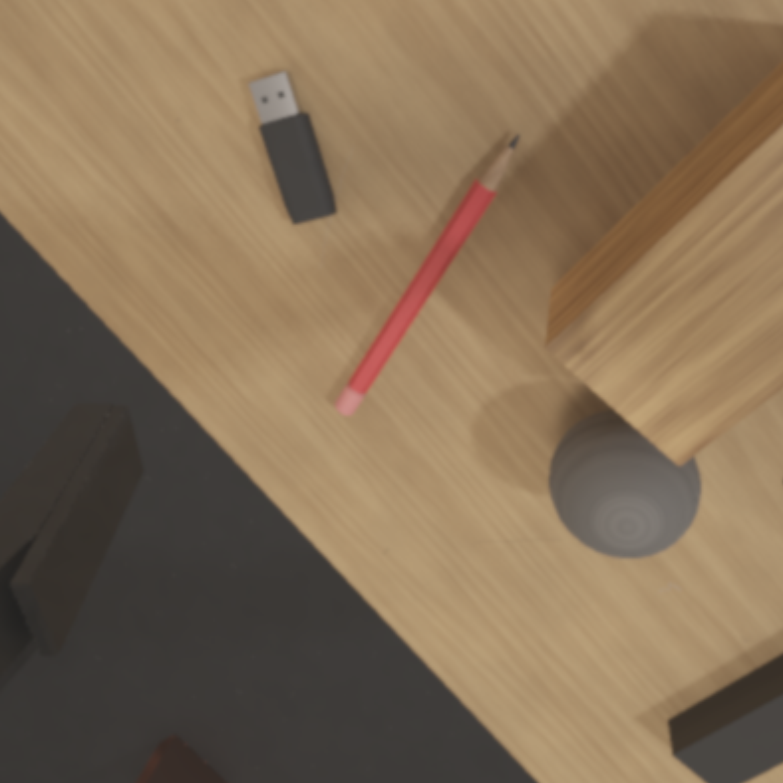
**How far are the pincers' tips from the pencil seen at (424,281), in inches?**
4.0 inches

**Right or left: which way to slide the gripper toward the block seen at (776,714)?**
Right

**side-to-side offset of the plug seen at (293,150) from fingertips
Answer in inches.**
Left by 1.7 inches

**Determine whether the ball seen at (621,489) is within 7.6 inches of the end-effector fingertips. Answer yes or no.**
Yes

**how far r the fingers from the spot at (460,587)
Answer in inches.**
6.4 inches

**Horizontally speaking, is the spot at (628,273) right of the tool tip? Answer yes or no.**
Yes

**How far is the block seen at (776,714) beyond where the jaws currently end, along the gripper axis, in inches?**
1.7 inches

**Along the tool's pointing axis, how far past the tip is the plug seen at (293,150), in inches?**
4.4 inches

